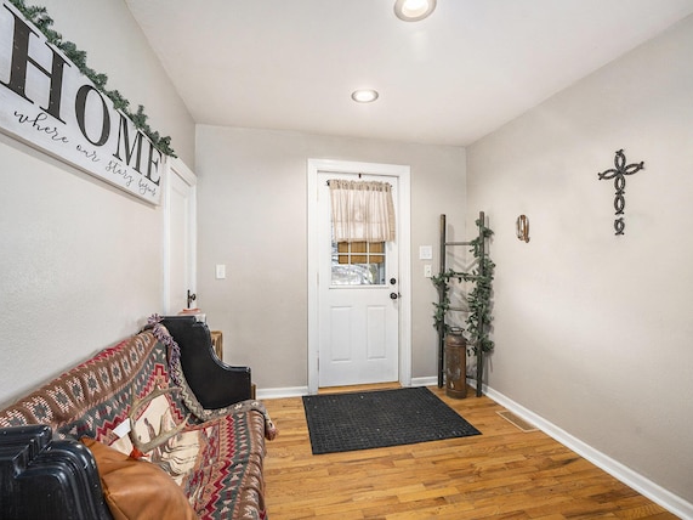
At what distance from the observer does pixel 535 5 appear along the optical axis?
156cm

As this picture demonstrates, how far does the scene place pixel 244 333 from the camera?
2918mm

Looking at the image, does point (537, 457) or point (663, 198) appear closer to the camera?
point (663, 198)

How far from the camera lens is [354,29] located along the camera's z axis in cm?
170

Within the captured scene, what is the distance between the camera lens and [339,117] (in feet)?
8.93

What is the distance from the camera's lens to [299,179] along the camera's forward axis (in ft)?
9.98

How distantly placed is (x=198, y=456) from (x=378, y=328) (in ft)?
7.07

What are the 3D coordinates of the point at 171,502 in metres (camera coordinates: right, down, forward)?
(-0.39, 0.54, 0.70)

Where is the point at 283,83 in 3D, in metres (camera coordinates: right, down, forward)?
(-0.44, -1.22, 2.20)

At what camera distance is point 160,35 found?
1.73m

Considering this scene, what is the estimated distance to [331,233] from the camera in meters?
3.19

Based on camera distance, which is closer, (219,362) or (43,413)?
(43,413)

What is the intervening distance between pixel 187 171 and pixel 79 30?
1.39 metres

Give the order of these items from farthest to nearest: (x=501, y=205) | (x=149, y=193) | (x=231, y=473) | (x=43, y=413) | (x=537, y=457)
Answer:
(x=501, y=205) > (x=537, y=457) > (x=149, y=193) > (x=231, y=473) > (x=43, y=413)

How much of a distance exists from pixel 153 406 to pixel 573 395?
2.58m

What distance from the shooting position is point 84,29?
1166 millimetres

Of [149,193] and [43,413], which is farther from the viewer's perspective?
[149,193]

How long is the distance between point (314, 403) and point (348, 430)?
525mm

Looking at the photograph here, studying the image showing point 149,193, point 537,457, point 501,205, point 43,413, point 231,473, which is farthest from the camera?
point 501,205

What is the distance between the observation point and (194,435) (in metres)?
1.52

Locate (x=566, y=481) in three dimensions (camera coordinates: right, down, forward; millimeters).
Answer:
(1278, 1291, 1898)

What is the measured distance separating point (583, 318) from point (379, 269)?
1.73 meters

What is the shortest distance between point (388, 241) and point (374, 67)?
1.66 m
